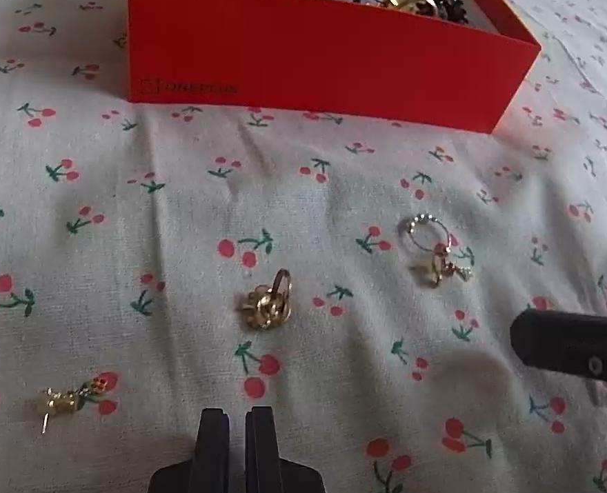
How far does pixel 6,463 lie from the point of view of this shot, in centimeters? Around 10.3cm.
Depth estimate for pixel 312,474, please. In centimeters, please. Around 9.3cm.
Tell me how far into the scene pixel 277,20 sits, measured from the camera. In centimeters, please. Looks like 18.2cm.
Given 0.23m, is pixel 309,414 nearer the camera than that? yep
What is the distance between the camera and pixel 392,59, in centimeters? Looks like 20.4cm.
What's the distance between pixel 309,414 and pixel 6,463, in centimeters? Straight line: 8.2cm.
